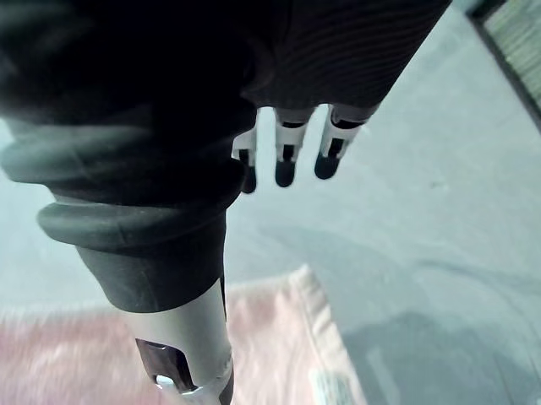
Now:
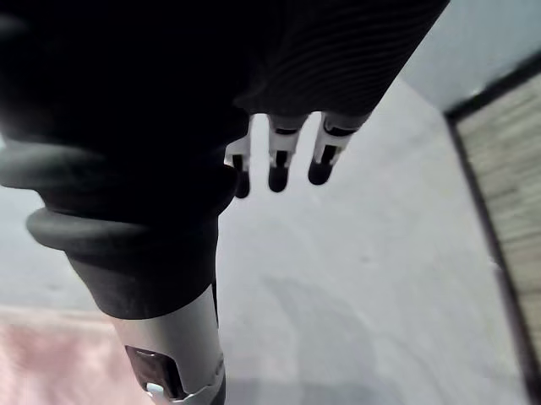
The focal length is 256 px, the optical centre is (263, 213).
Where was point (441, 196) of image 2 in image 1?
[491, 103]
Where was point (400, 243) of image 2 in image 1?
[462, 161]
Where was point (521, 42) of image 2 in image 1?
out of view
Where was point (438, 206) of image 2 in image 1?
[490, 114]
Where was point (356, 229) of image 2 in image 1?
[413, 156]
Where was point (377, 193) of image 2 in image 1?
[424, 113]
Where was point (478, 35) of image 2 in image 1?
out of view
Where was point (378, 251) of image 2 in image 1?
[442, 174]
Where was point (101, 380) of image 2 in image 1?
hidden
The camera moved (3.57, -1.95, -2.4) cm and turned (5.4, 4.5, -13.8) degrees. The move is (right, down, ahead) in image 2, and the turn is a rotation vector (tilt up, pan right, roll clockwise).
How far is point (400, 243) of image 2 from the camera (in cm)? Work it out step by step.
Same point in image 1: (462, 161)
Lens distortion: small
Corrected for the turn = (462, 161) rotated by (-5.4, -4.5, 13.8) degrees = (434, 231)
Parallax in x = 434 − 400 = 34 px
Pixels from centre = 434 − 263 = 171 px
Depth = (focal length × move right − pixels from centre × move ahead) ÷ parallax = (256 × 3.57 − 171 × (-2.4)) ÷ 34 = (913.92 − (-410.4)) ÷ 34 = 1324.32 ÷ 34 = 39.0 cm
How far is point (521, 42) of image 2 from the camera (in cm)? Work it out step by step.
Same point in image 1: out of view, so can't triangulate
Depth by eye ≈ 53.3 cm
